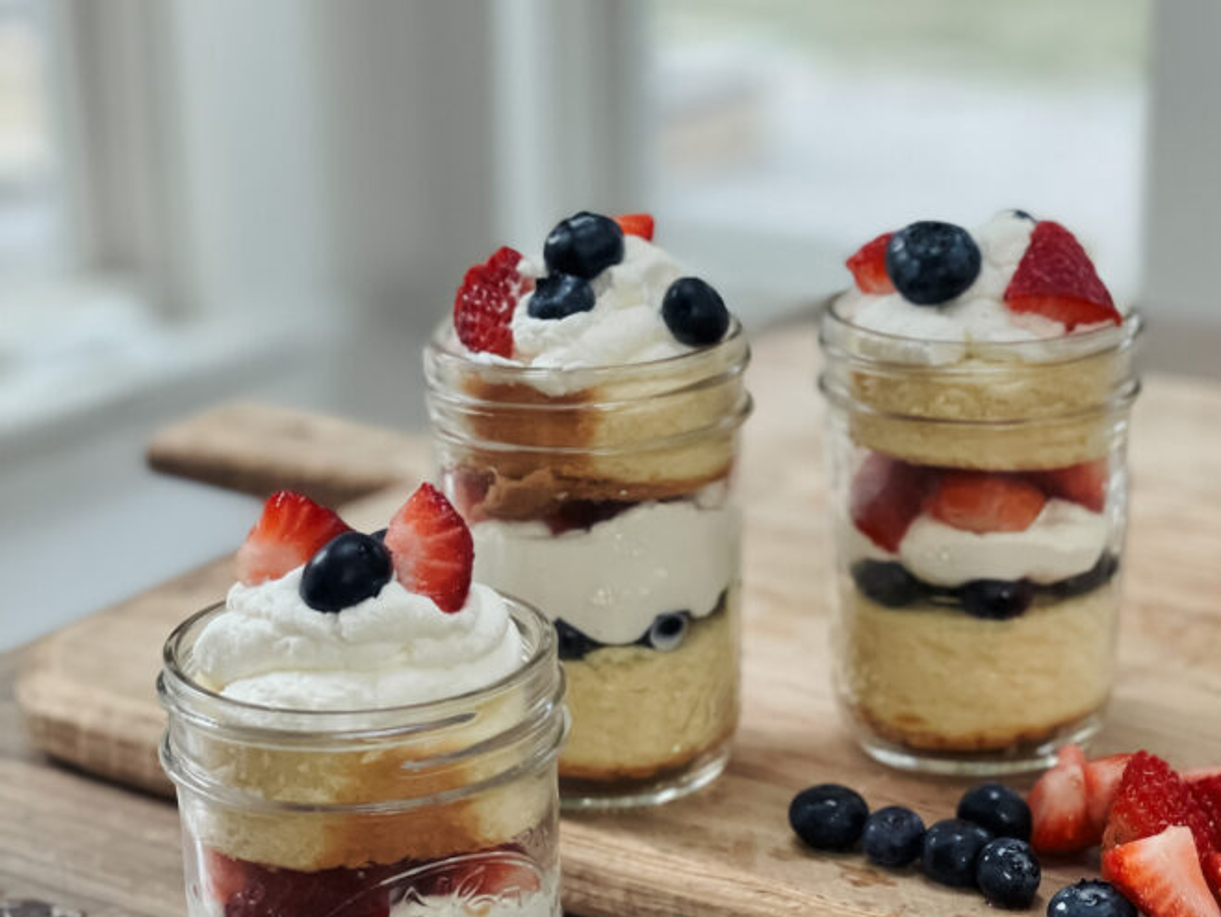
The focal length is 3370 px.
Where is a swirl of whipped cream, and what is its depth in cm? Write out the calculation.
Location: (351, 650)
Edges: (195, 650), (520, 646)
Size in pixels = √((520 − 195)² + (650 − 646)²) = 325 px
True size ≈ 5.9 cm
Distance = focal length × true size / size in pixels = 3370 × 5.9 / 325 = 61.2 cm
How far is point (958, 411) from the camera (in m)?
0.743
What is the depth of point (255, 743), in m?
0.597
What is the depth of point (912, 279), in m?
0.744
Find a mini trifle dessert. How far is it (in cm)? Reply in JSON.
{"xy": [372, 860], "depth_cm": 60.0}
